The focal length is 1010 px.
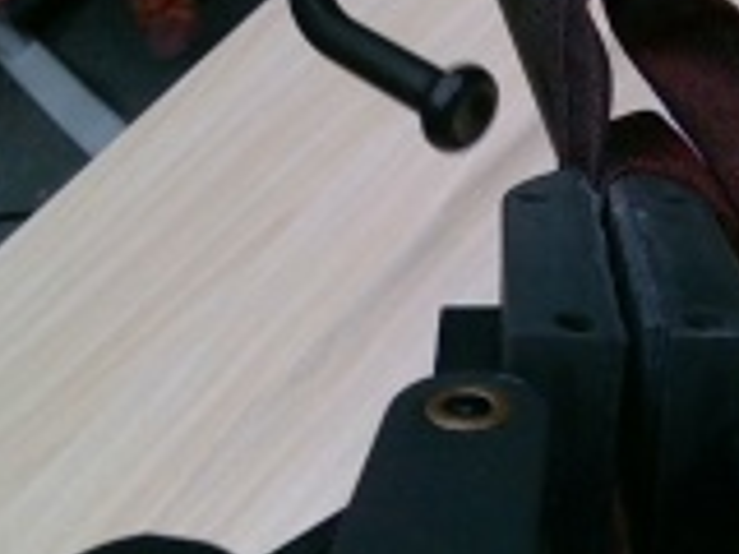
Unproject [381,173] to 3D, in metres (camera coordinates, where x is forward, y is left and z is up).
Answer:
(0.404, -0.006, 0.042)

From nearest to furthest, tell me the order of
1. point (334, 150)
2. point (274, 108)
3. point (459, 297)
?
point (459, 297) < point (334, 150) < point (274, 108)

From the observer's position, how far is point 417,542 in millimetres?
63

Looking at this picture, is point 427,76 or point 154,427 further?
point 154,427

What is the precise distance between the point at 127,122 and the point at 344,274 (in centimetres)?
117.7

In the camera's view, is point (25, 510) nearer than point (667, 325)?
No

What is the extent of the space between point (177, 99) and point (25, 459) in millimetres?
175

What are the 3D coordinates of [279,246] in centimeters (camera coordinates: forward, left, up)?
(40.5, 3.4, 1.2)

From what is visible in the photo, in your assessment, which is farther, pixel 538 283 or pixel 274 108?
pixel 274 108

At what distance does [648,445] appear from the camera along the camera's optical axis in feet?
0.276

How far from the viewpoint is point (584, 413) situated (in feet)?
0.273

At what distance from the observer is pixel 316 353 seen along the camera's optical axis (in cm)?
37.1

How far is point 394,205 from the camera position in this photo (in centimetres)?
39.2

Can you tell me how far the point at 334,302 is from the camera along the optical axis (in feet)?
1.243

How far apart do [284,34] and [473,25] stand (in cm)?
9.7

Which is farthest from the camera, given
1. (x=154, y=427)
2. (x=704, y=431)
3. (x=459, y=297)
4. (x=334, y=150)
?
(x=334, y=150)

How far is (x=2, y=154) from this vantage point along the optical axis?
5.231 feet

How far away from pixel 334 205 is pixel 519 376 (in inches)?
12.77

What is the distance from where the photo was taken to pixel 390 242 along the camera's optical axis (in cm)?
38.3

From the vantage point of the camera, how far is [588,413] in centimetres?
8.3

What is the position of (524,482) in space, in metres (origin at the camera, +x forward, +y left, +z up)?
(0.068, -0.011, -0.014)

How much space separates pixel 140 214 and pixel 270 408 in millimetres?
126

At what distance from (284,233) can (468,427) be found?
13.30 inches
